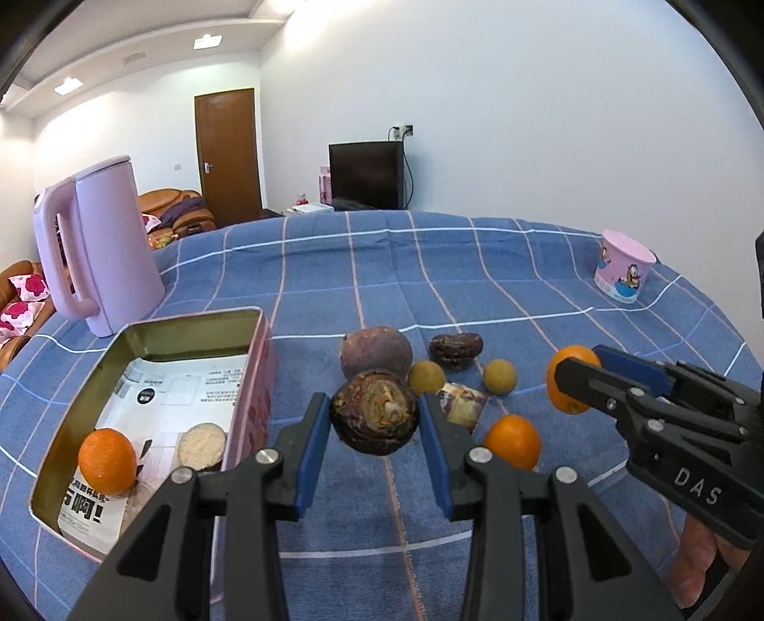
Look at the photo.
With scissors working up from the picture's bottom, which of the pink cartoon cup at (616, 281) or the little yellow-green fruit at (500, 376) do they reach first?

the little yellow-green fruit

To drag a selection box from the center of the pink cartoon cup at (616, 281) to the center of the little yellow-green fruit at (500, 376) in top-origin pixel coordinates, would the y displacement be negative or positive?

positive

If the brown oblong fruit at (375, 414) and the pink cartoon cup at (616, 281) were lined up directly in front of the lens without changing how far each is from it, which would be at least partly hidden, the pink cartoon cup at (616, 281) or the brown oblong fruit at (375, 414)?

the pink cartoon cup

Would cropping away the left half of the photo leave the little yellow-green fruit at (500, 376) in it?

yes

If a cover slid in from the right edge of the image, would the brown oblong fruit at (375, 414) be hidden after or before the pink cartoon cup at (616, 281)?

after

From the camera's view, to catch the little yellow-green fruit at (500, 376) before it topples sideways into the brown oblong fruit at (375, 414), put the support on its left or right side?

left

